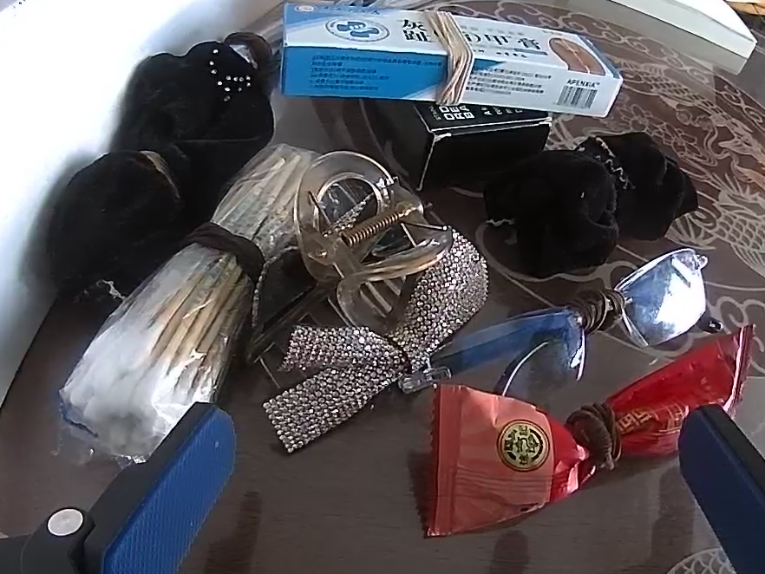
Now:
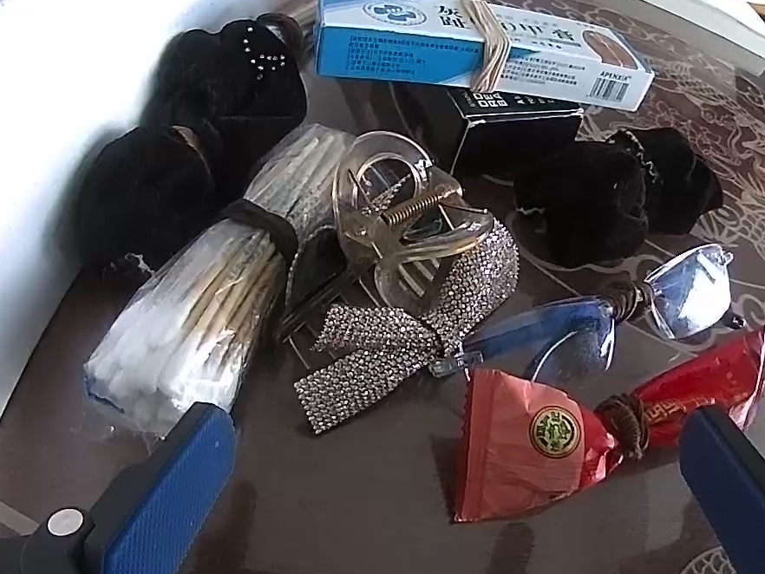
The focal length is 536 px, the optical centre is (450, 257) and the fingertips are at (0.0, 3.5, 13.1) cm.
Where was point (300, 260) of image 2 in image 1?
[265, 282]
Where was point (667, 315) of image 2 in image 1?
[640, 322]
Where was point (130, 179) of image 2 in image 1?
[99, 205]
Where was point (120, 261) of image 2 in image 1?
[92, 288]
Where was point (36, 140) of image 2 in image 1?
[7, 172]
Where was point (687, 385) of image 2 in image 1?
[660, 392]
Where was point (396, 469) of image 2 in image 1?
[369, 485]
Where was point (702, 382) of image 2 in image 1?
[675, 389]
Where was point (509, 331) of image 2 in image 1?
[477, 345]
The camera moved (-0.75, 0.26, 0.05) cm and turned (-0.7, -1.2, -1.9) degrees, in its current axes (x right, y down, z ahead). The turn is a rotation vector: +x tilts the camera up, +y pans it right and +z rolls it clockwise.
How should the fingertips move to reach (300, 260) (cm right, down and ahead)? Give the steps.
In image 1: (265, 282)
Lens distortion: too large to triangulate
Depth ≈ 14.6 cm
Right of the camera = (x - centre x) · depth / focal length = (300 - 450) · 14.6 / 536 = -4.1 cm
Down from the camera = (y - centre y) · depth / focal length = (260 - 257) · 14.6 / 536 = 0.1 cm
Offset = (right, down, depth) - fingertips = (-4.1, 0.1, 14.6) - (0.0, 3.5, 13.1) = (-4.1, -3.4, 1.5) cm
Between the fingers? no
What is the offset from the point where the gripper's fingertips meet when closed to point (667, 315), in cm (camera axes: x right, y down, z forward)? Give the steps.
In image 1: (640, 322)
Lens distortion: too large to triangulate
Depth ≈ 18.0 cm
Right of the camera ≈ 7.8 cm
Down from the camera ≈ 2.1 cm
Offset = (right, down, depth) - fingertips = (7.8, 2.1, 18.0) - (0.0, 3.5, 13.1) = (7.8, -1.4, 4.9) cm
Between the fingers? no
